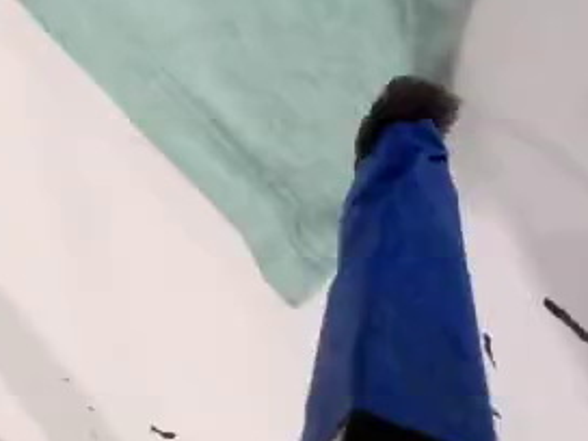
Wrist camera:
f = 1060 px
- deeper object, the spot at (154, 398) vs the spot at (487, 130): spot at (154, 398)
- depth to the spot at (189, 221) (inches): 12.2
- nearer the camera, the spot at (266, 338) or the spot at (11, 308): spot at (266, 338)
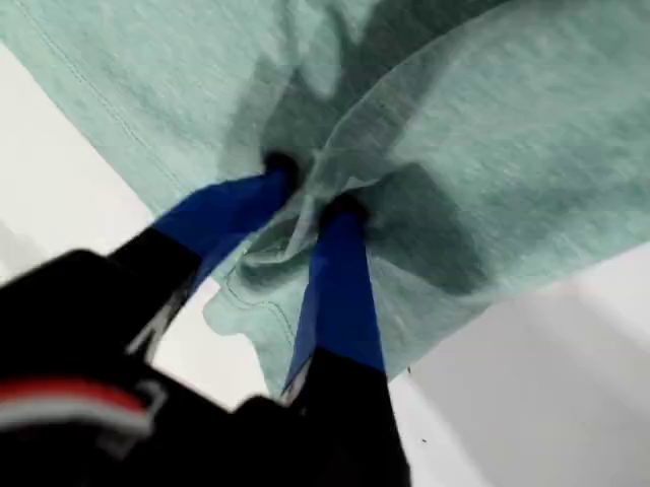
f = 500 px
- deeper object, the spot at (646, 463) vs the spot at (30, 246): spot at (30, 246)
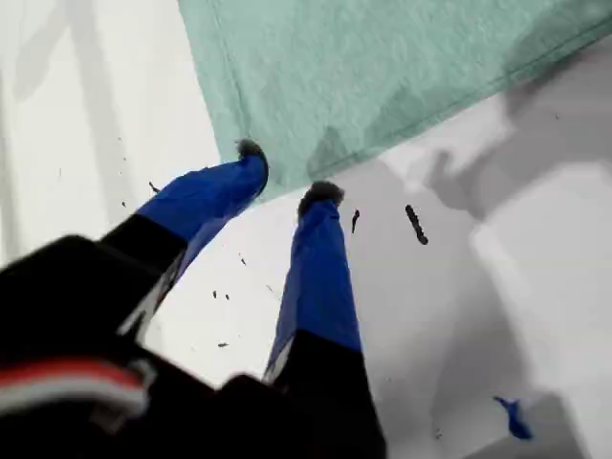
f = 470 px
- deeper object, the spot at (610, 173) vs the spot at (394, 397): spot at (394, 397)
